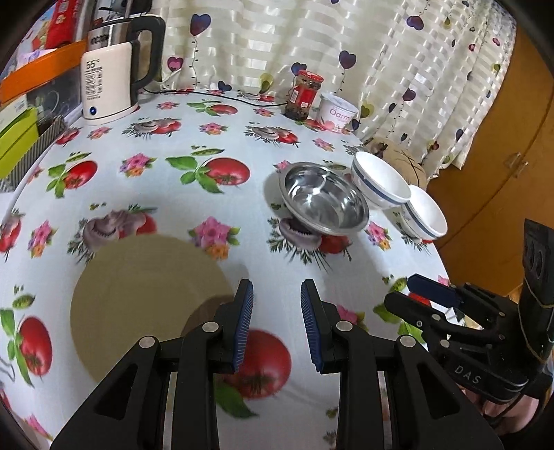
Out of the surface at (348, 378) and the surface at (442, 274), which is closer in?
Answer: Pretty sure it's the surface at (348, 378).
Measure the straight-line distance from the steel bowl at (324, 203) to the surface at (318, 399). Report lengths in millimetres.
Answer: It's about 255 mm.
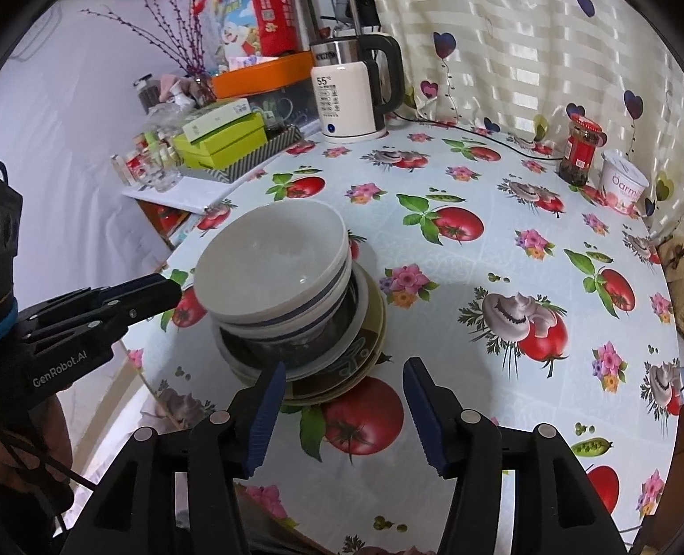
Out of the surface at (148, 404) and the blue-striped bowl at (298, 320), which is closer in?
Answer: Pretty sure it's the blue-striped bowl at (298, 320).
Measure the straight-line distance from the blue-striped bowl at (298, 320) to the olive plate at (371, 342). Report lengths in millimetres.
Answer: It's about 74 mm.
